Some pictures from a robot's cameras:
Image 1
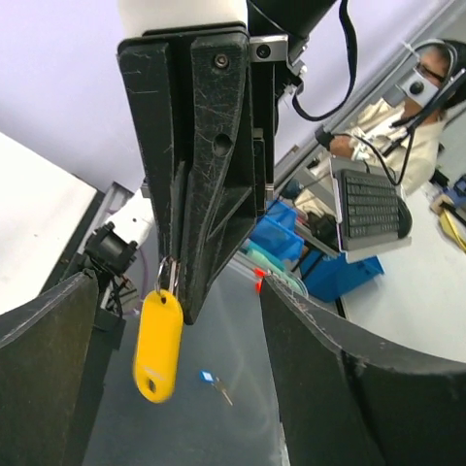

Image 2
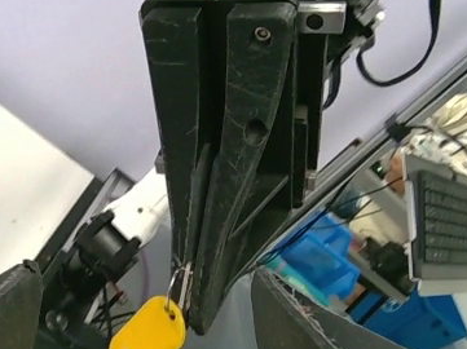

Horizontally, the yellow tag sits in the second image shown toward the left.
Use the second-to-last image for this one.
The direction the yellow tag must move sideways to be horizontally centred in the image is right.
